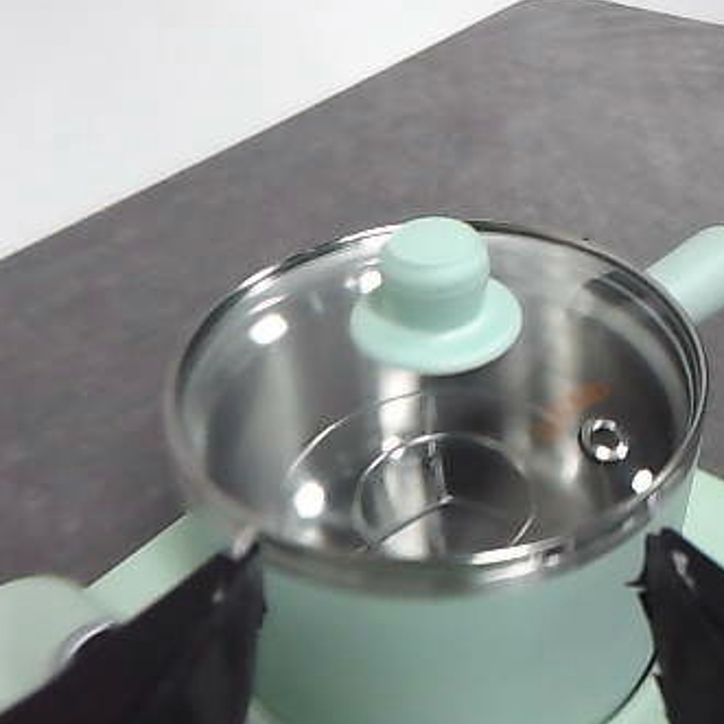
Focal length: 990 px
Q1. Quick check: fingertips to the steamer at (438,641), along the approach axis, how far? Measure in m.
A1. Approximately 0.099 m.

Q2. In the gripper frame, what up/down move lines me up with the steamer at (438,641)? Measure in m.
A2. Down by 0.089 m.

